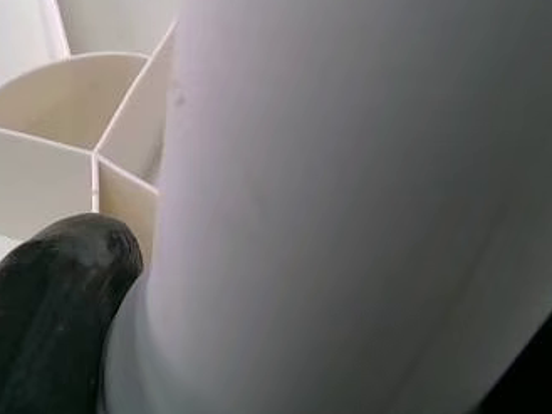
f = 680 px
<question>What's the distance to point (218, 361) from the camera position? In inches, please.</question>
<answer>about 2 in</answer>
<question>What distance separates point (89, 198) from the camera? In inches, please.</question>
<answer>about 5 in</answer>
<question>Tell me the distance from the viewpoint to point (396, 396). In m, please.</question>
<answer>about 0.06 m</answer>
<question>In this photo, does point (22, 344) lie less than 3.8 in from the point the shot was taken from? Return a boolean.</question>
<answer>true</answer>
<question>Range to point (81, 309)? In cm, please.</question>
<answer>about 7 cm</answer>
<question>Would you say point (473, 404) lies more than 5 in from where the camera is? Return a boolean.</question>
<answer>false</answer>
